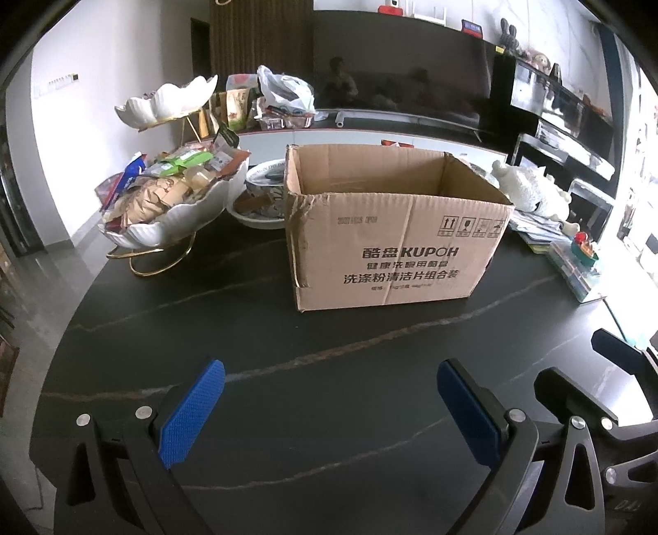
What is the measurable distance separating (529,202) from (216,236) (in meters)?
0.660

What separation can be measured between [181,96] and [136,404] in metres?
0.434

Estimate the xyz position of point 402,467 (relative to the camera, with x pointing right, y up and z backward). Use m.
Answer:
(0.065, -0.162, -0.179)

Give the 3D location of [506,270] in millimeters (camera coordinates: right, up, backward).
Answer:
(304, 28, -360)

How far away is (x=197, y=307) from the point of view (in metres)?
0.302

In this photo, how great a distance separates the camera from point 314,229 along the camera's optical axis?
20.9 centimetres

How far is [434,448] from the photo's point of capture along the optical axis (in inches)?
7.43

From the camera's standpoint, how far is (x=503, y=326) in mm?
282

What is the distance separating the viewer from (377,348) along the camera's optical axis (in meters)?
0.267

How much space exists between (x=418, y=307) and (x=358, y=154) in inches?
8.28

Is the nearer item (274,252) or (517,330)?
(517,330)

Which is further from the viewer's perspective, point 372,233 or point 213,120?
point 213,120

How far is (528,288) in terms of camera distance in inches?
13.04

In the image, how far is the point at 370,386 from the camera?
0.237 metres

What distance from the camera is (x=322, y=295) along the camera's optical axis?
278mm

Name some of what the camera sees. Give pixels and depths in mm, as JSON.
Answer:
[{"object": "open cardboard box", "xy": [395, 231], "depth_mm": 218}]

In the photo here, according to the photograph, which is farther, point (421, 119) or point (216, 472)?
point (421, 119)

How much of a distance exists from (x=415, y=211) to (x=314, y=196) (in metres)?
0.087
